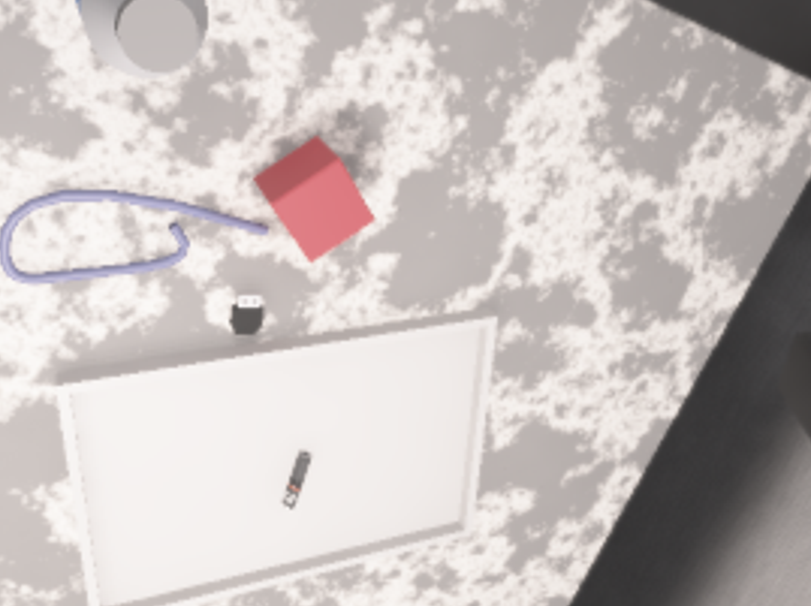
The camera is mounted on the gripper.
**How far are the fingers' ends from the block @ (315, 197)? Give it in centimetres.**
about 36.4 cm

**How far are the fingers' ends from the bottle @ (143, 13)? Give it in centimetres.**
about 25.1 cm

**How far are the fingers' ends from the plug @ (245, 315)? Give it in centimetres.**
about 42.6 cm

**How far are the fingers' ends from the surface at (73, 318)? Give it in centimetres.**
about 42.6 cm

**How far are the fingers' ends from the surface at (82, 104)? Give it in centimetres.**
about 38.4 cm

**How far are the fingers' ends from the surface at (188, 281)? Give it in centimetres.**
about 41.9 cm

